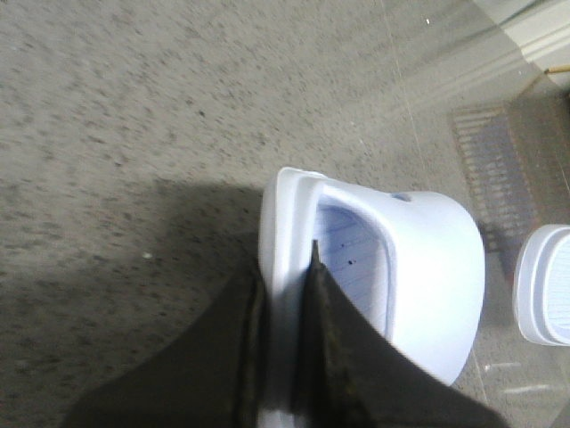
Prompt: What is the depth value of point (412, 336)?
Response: 0.158 m.

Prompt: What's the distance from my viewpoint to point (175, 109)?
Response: 0.217 m.

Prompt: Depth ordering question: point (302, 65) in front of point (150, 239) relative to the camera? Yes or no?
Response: No.

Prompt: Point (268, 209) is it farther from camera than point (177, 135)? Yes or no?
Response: No.

